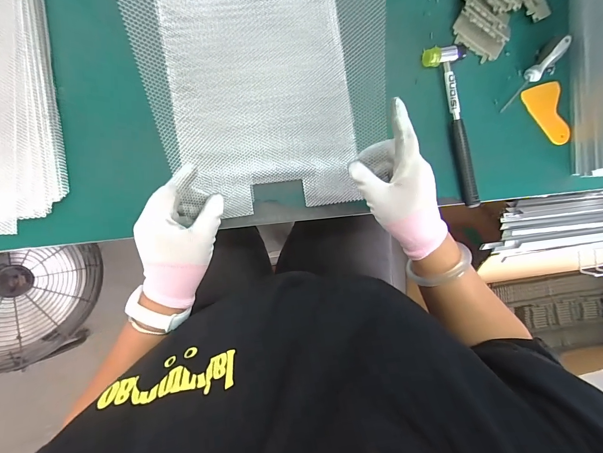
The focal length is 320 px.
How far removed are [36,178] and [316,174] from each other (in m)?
0.356

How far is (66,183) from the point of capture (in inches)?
15.97

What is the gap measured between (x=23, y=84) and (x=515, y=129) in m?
0.725

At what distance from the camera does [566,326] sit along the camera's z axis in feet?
3.131

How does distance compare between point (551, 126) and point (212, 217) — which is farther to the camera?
point (551, 126)

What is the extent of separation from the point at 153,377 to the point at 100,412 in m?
0.037

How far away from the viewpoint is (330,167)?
1.512 ft

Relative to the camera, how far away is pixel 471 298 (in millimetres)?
385

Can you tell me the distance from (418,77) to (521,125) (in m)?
0.200

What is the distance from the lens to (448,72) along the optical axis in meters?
0.474

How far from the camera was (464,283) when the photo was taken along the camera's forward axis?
38.0 centimetres

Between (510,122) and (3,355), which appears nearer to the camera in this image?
(510,122)

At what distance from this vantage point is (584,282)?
3.132 ft

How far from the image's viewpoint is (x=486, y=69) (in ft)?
1.656

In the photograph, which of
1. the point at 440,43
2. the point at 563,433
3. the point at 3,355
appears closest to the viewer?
the point at 563,433

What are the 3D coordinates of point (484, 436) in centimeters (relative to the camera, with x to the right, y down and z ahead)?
(11.6, 13.3, 20.6)

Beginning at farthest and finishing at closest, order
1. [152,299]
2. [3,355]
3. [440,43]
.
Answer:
[3,355] → [440,43] → [152,299]

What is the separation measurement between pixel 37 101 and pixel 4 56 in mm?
61

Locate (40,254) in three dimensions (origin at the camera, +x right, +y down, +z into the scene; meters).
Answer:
(-0.697, 0.074, 0.837)

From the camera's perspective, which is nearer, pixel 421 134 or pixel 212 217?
pixel 212 217

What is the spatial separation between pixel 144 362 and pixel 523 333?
42.7cm

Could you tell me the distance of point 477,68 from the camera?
0.508 metres

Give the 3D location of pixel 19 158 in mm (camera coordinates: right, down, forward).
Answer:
(-342, -82, 378)
